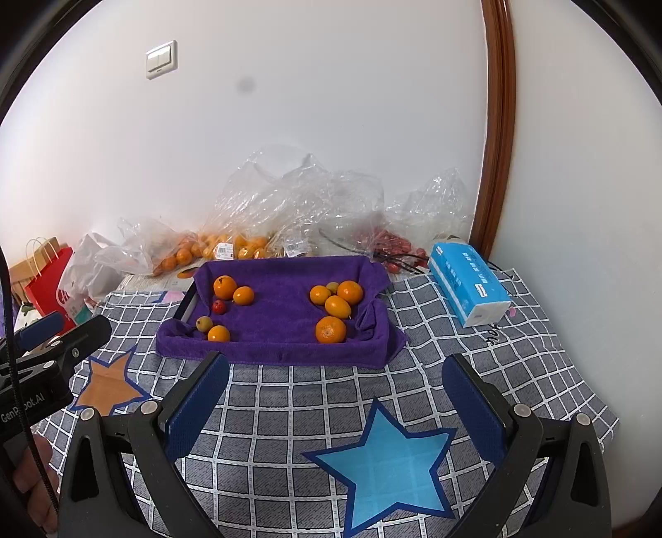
est. distance the spot at 186,351 to the blue tissue pack @ 468,282 (centimetres): 43.7
est. distance the spot at 300,243 to the spot at 388,269 (centimetres): 17.8
est. distance the spot at 154,237 to the spot at 541,198 (centimetres): 82.6
est. distance the spot at 243,443 to the spot at 500,227 (centimetres): 71.3
measured depth of the blue tissue pack @ 468,282 (centimetres): 35.8
the spot at 186,351 depth from viewpoint (centimetres): 31.7
